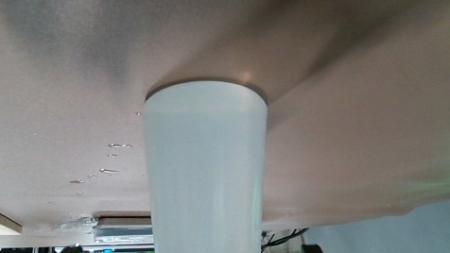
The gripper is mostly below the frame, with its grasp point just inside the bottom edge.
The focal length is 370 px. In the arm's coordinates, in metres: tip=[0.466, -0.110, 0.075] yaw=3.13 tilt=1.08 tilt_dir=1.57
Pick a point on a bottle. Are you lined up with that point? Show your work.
Bottle: pixel (206, 209)
Where the gripper would land if it went straight down: (193, 249)
Error right in the picture ≈ 0.006 m
Error up in the picture ≈ -0.001 m
Picture right, in the arm's axes = (cos(yaw), sin(yaw)) = (cos(3.13), sin(3.13)) = (-1.000, 0.012)
Picture up, in the arm's axes = (-sin(yaw), cos(yaw)) = (-0.012, -1.000)
Move = error right × picture right + error up × picture up = 0.006 × (-1.000, 0.012) + (-0.001) × (-0.012, -1.000) = (-0.006, 0.001) m
Goal = tip + move = (0.466, -0.110) + (-0.006, 0.001) = (0.460, -0.109) m
Length of the move = √((-0.006)² + 0.001²) = 0.006 m
Lined up (within 0.02 m)? 0.006 < 0.02, so yes
